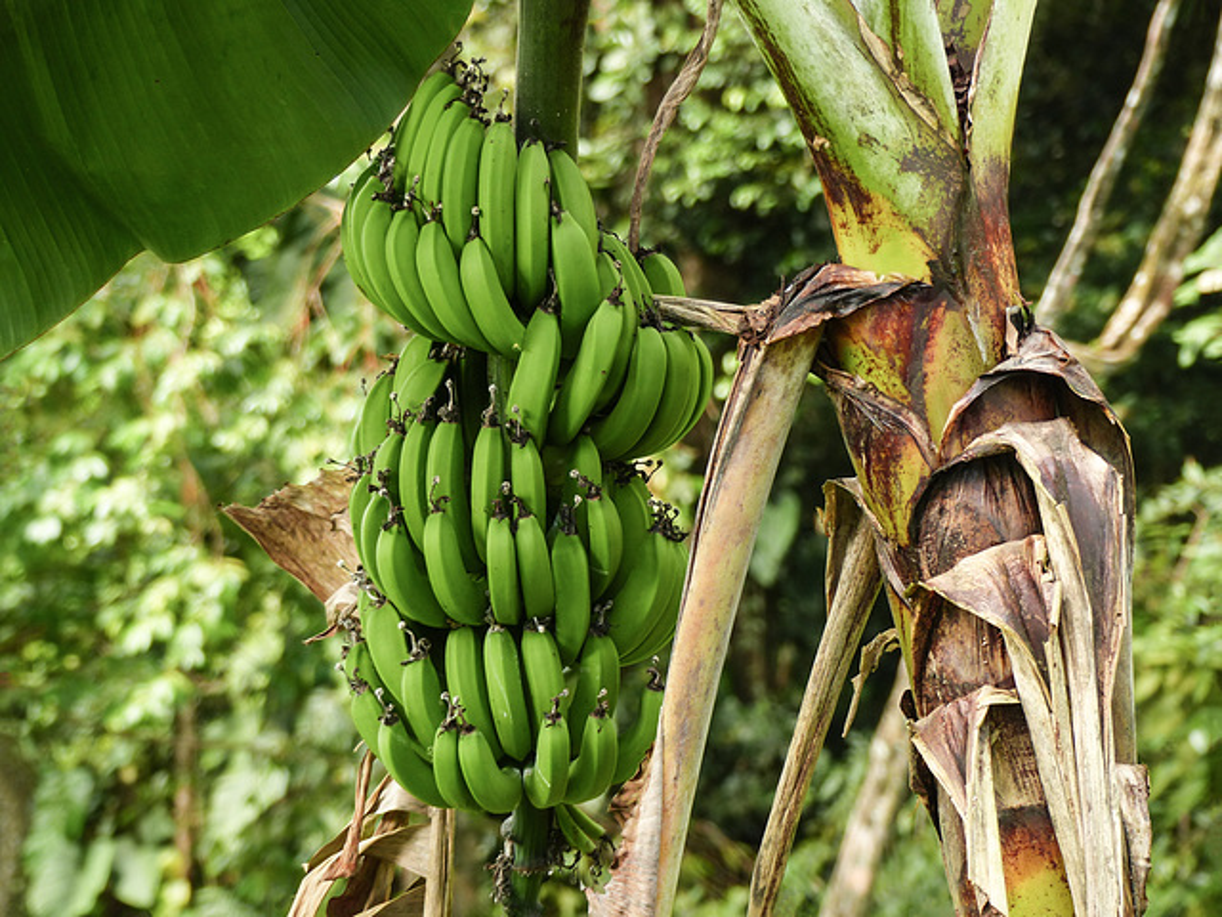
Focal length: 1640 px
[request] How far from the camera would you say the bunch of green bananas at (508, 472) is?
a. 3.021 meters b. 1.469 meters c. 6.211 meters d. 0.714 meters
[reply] b
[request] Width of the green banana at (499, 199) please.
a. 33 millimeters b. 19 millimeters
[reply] a
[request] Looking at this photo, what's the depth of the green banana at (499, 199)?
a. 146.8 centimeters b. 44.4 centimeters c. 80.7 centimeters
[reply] a
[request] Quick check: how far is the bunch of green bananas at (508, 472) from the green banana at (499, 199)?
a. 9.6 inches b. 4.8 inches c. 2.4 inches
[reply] a
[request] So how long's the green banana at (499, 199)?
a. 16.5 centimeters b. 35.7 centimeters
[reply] a
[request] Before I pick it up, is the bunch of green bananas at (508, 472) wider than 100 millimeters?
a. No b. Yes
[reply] b
